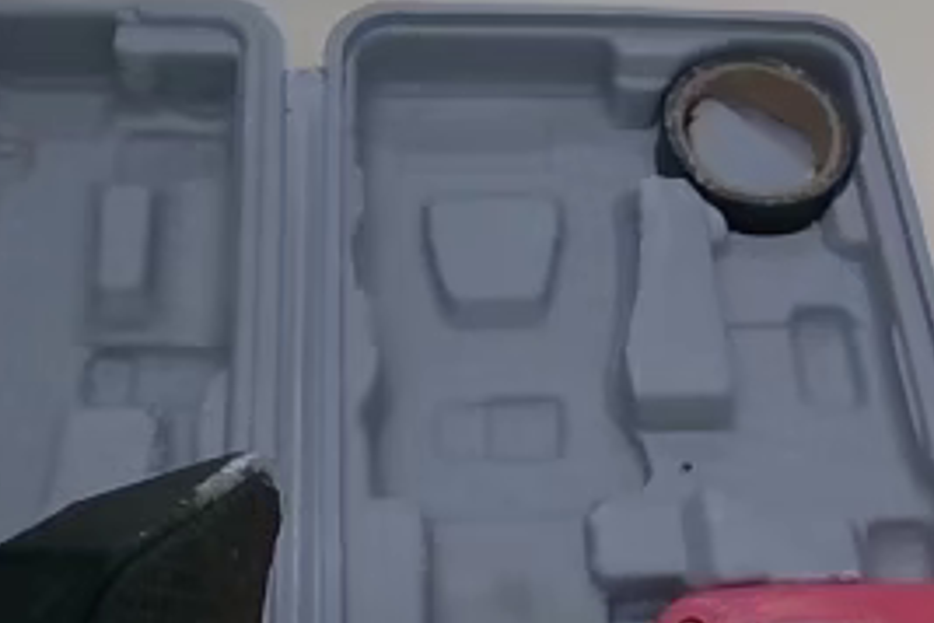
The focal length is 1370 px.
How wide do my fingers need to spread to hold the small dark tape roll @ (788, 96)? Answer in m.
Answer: 0.043 m or so.
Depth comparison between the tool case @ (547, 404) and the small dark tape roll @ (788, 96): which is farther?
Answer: It would be the small dark tape roll.
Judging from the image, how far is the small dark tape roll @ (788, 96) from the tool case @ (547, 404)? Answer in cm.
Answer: Just about 9.4 cm.
